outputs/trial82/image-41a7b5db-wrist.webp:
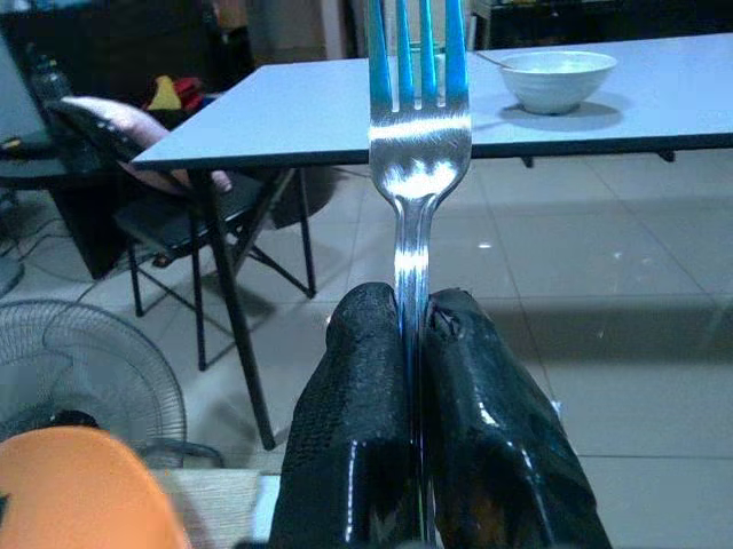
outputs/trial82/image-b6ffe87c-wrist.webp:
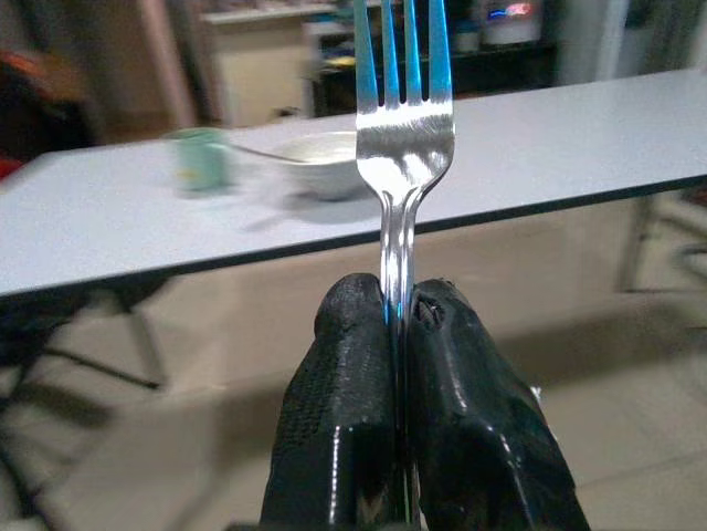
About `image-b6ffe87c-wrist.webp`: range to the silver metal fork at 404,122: 11.8 centimetres
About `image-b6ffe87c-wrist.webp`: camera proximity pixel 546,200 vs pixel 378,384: pixel 378,384
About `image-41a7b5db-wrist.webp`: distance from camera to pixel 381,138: 11.7 centimetres
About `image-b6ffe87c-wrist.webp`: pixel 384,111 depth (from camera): 12.1 centimetres
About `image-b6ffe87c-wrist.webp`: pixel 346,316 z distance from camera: 7.8 centimetres
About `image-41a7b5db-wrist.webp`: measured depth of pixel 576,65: 68.3 centimetres
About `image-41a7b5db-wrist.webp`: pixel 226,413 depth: 106.2 centimetres
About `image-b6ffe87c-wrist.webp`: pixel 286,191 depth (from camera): 61.2 centimetres
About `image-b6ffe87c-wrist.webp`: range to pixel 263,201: 59.2 centimetres
